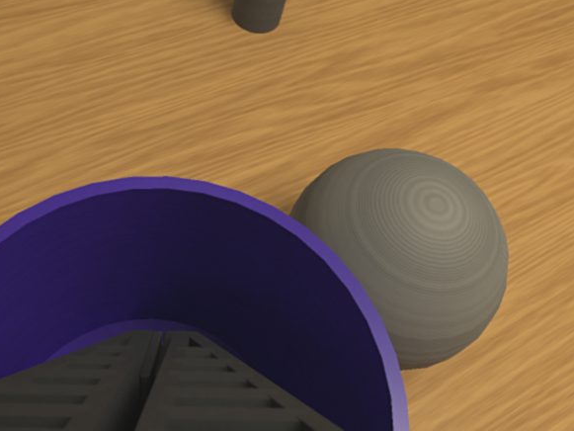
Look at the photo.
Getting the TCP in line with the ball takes 6 cm to the right and 2 cm up.
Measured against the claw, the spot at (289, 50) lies right.
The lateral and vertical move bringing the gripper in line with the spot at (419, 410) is 7 cm to the right and 5 cm down.
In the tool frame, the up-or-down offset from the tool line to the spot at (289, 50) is 8 cm up.
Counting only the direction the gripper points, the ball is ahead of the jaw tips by 4 cm.
